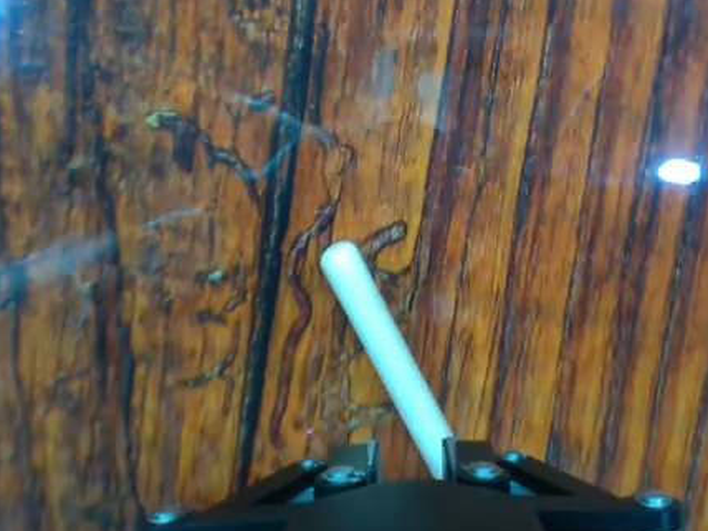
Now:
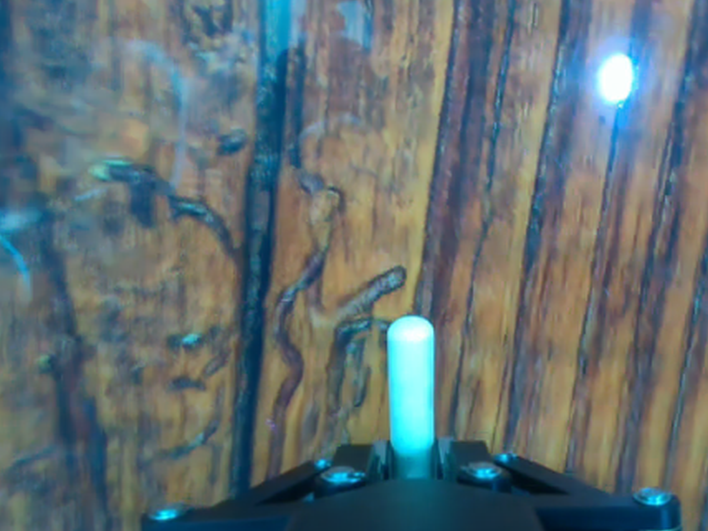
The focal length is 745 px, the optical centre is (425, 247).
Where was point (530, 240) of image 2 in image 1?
[520, 203]
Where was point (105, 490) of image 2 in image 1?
[129, 414]
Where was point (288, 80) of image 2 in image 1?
[313, 49]
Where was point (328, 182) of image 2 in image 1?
[342, 140]
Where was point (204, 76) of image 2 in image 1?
[244, 43]
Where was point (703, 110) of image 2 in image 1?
[680, 88]
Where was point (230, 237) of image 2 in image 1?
[256, 184]
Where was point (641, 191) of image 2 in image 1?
[623, 162]
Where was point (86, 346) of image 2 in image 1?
[127, 276]
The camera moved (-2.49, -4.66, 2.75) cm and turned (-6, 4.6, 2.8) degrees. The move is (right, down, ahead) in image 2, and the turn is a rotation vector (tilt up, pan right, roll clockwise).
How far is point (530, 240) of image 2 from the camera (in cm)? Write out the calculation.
Match in image 1: (520, 203)
Lens distortion: small
With the camera's turn undone = (520, 203) rotated by (6, -4.6, -2.8) degrees = (456, 121)
Disparity in y = 121 - 240 = -119 px
Pixels from centre = 121 - 247 = -126 px
Depth = (focal length * move down - pixels from centre * move ahead) / disparity = (745 * (-4.66) - (-126) * 2.75) / (-119) = (-3471.7 - (-346.5)) / (-119) = -3125.2 / (-119) = 26.3 cm
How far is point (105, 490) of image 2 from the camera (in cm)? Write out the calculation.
Match in image 1: (129, 414)
Lens distortion: small
With the camera's turn undone = (129, 414) rotated by (6, -4.6, -2.8) degrees = (71, 354)
Disparity in y = 354 - 490 = -136 px
Pixels from centre = 354 - 247 = 107 px
Depth = (focal length * move down - pixels from centre * move ahead) / disparity = (745 * (-4.66) - 107 * 2.75) / (-136) = (-3471.7 - 294.25) / (-136) = -3765.95 / (-136) = 27.7 cm
